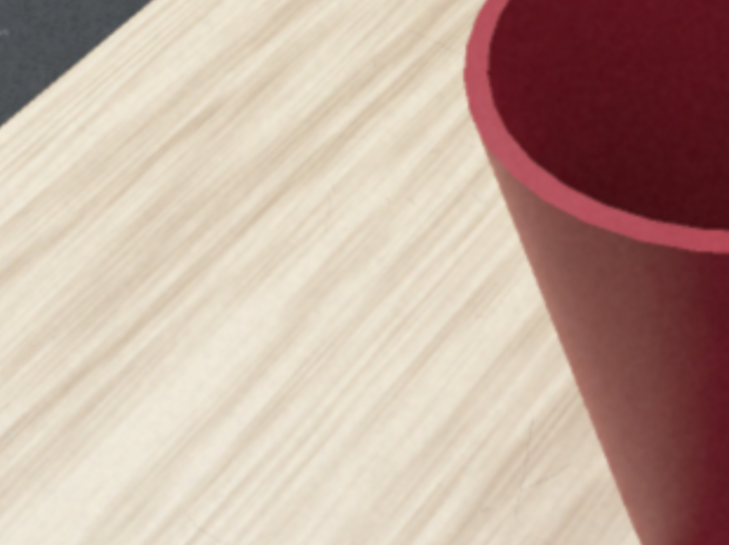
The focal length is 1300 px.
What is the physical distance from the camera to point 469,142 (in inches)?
11.90

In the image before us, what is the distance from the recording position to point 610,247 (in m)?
0.140

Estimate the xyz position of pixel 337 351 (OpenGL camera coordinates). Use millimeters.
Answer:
(-6, -16, -270)

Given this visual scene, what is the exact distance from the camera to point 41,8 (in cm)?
38.5

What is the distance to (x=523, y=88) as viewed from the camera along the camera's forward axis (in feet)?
0.572

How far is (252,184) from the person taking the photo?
310 mm

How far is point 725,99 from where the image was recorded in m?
0.198

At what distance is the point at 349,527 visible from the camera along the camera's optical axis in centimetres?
24.1

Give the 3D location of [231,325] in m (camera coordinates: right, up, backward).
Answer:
(-0.029, -0.011, -0.282)

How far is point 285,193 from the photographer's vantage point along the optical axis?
1.002 ft

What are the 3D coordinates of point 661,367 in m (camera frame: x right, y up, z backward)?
(0.036, -0.011, -0.156)

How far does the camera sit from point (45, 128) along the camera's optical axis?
1.130 ft
